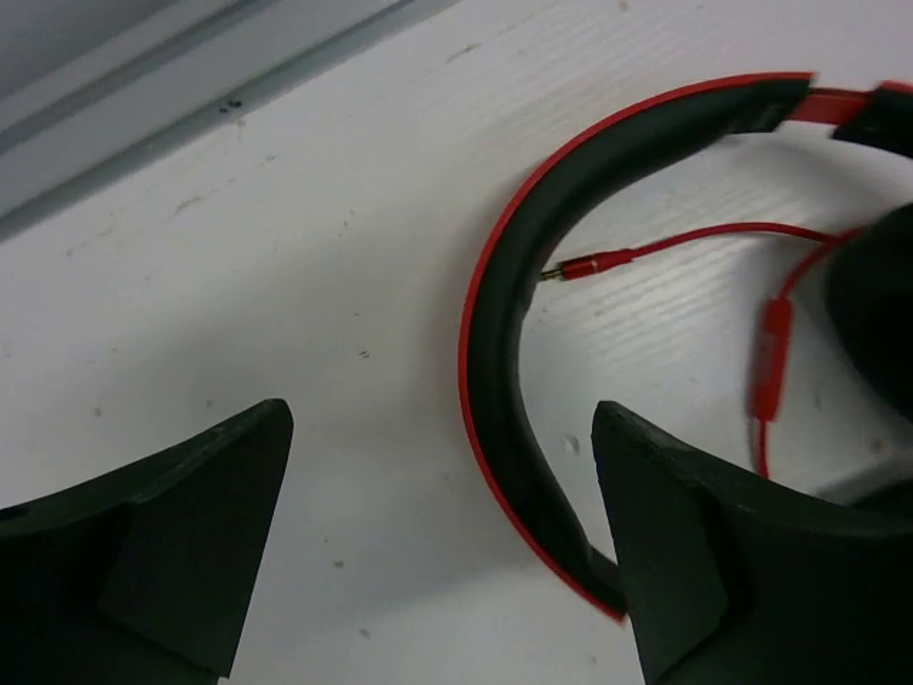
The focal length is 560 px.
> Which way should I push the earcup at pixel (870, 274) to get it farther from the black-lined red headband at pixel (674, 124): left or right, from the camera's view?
right
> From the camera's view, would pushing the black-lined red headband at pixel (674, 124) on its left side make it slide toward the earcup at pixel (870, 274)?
yes
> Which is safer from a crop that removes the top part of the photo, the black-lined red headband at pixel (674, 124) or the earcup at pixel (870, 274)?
the earcup
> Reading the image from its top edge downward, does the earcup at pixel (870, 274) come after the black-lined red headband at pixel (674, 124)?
yes
